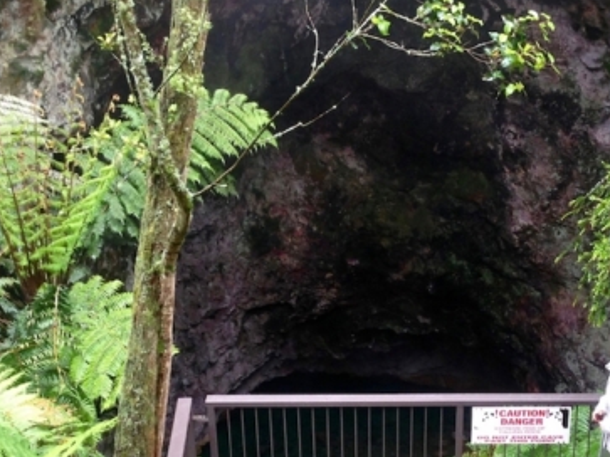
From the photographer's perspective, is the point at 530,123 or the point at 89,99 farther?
the point at 530,123

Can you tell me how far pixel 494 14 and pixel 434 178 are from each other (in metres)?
2.90

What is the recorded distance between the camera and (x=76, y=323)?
6.22 m

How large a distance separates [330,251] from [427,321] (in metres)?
2.35

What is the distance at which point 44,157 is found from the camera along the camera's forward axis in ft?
21.4

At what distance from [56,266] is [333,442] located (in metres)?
12.0

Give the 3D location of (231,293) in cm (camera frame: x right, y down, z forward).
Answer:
(-123, 109, 1647)

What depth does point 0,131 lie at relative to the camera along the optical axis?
6562 mm

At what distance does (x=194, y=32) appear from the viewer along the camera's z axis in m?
3.97

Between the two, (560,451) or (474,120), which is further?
(474,120)

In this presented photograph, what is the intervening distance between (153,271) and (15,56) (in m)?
7.85

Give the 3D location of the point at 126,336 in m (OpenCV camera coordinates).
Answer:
(-1.05, 0.65, 5.85)

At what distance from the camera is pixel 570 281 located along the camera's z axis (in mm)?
14717

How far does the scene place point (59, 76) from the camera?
38.2ft

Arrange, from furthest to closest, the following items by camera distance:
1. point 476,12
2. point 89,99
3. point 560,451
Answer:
point 476,12 → point 89,99 → point 560,451

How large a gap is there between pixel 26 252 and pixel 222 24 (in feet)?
29.5

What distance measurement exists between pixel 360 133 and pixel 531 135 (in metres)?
2.80

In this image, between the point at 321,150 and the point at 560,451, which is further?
the point at 321,150

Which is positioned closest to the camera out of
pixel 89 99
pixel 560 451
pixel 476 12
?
pixel 560 451

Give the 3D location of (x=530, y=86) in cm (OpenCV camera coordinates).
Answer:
(328, -205, 1435)

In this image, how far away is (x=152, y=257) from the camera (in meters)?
4.09

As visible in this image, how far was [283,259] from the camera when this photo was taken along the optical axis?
54.7 feet

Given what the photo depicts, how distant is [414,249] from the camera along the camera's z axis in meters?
16.6
